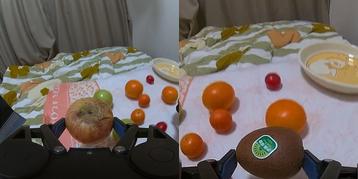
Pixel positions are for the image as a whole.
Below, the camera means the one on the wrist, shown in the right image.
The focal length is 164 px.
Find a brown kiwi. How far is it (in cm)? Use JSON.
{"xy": [270, 154], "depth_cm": 11.6}
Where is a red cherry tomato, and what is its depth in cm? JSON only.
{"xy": [272, 80], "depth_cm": 30.1}
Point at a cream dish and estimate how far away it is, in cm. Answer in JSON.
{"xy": [342, 86], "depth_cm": 25.5}
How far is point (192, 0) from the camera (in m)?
0.95
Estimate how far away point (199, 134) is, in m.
0.26
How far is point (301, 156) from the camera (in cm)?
12.2
